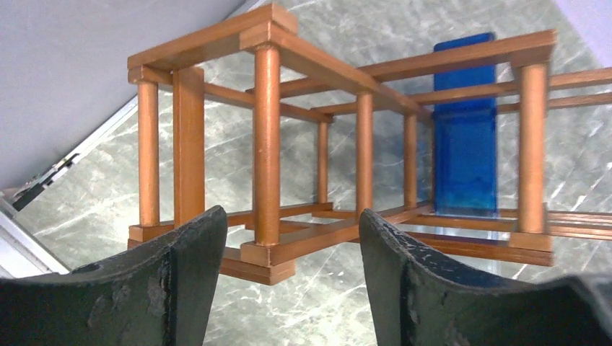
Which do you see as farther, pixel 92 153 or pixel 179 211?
pixel 92 153

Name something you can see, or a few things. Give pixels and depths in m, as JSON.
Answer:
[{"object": "bottle", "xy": [465, 137], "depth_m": 0.319}, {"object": "rack", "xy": [268, 144], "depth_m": 0.150}]

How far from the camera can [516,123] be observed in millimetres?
438

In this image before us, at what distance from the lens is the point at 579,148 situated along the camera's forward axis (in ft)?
1.499

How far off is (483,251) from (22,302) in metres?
0.211

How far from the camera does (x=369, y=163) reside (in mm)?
232

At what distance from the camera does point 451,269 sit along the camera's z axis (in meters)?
0.078

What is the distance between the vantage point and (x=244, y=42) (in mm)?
148

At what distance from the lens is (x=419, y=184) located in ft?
1.349

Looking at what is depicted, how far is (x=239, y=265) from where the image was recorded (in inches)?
5.99

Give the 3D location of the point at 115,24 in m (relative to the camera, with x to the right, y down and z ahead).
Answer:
(-0.162, -0.128, 0.262)

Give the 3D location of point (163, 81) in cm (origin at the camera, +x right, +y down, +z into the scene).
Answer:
(-8.9, -5.9, 19.5)

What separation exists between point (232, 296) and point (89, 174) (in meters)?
0.214

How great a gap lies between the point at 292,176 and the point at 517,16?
0.396 metres

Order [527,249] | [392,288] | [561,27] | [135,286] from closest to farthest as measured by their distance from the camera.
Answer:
1. [135,286]
2. [392,288]
3. [527,249]
4. [561,27]

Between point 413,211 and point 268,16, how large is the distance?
22.9cm

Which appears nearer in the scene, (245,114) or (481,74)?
(481,74)

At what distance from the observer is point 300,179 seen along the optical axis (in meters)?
0.386
